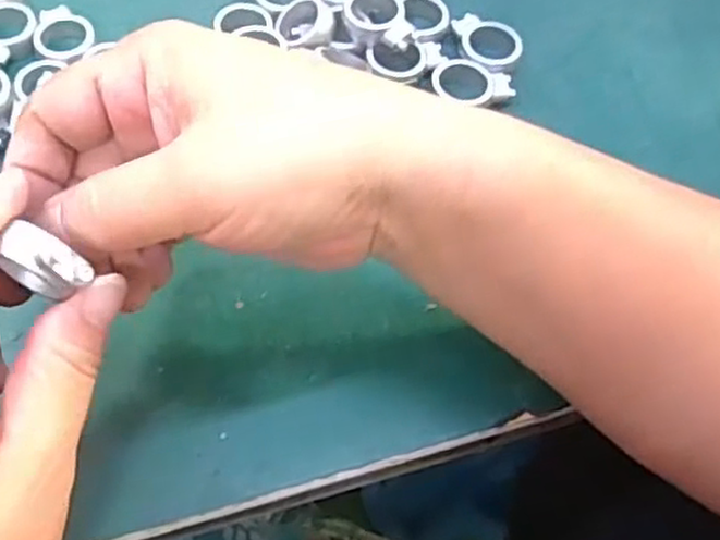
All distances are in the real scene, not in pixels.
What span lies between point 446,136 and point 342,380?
99 millimetres

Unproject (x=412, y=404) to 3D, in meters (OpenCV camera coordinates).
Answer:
(0.016, 0.044, 0.273)

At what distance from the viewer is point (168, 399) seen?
26.6 cm

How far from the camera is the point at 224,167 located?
18.8cm

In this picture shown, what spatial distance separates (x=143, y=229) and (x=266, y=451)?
9.7 centimetres

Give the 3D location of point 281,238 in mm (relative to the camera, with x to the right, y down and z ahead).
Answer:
(-20, -8, 202)

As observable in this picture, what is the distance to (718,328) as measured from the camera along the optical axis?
225mm

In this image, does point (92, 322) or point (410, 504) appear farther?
point (410, 504)

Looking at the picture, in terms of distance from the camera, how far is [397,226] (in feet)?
0.710

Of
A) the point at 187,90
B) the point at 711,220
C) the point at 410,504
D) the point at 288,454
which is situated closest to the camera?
the point at 187,90

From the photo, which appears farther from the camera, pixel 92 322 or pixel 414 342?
pixel 414 342

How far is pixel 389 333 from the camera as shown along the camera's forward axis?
0.933 feet

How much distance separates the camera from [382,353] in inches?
11.05

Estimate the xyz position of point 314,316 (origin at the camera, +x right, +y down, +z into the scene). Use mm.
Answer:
(-17, 16, 286)

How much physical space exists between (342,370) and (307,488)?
4.0 centimetres

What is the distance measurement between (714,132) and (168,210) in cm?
25.1

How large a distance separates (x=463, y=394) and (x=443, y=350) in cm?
1.7

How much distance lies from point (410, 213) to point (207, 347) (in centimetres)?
9.8

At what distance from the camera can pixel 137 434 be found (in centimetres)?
25.9

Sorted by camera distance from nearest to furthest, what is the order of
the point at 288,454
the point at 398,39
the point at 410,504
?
the point at 288,454 → the point at 398,39 → the point at 410,504

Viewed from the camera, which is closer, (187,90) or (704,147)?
(187,90)

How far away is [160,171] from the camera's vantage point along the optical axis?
190mm

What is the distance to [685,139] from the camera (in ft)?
1.130
